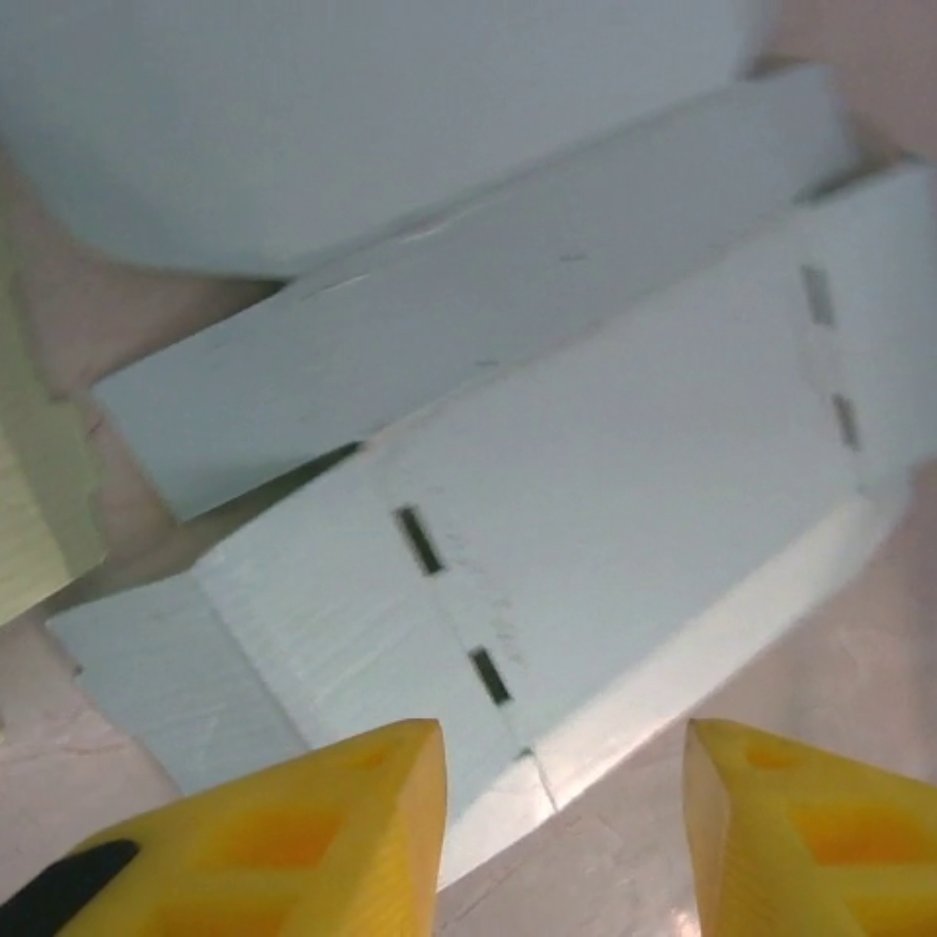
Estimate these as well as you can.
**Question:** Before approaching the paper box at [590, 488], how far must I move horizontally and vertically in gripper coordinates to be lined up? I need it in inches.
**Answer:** right 0.3 inches, then down 1.0 inches

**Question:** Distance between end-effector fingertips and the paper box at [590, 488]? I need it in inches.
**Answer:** 4.9 inches

